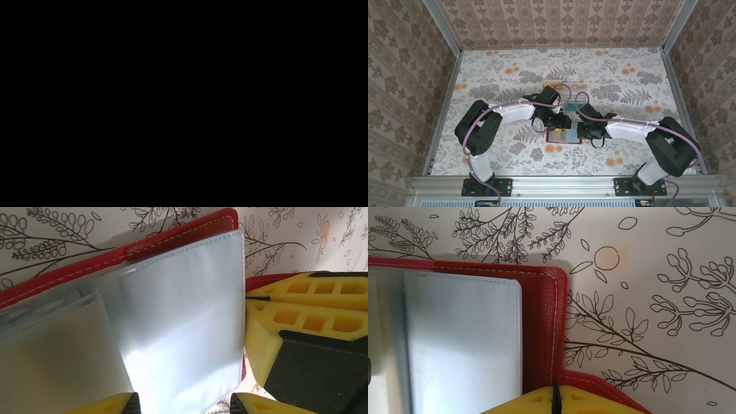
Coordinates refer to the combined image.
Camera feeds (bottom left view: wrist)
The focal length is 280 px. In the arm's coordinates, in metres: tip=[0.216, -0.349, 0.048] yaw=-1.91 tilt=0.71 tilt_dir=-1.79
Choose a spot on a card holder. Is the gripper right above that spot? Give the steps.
Card holder: pixel (185, 230)
Where the gripper would land: (147, 374)
Gap right in the picture ≈ 0.026 m
Gap up in the picture ≈ 0.054 m
Picture right, in the arm's axes = (cos(yaw), sin(yaw)) = (cos(-1.91), sin(-1.91)) = (-0.333, -0.943)
Picture up, in the arm's axes = (-sin(yaw), cos(yaw)) = (0.943, -0.333)
Move = gap right * picture right + gap up * picture up = 0.026 * (-0.333, -0.943) + 0.054 * (0.943, -0.333) = (0.042, -0.042) m
New position = tip + move = (0.216, -0.349) + (0.042, -0.042) = (0.258, -0.391) m
Length of the move = sqrt(0.042^2 + (-0.042)^2) = 0.059 m
Lined up (within 0.02 m)? 0.059 >= 0.02, so no
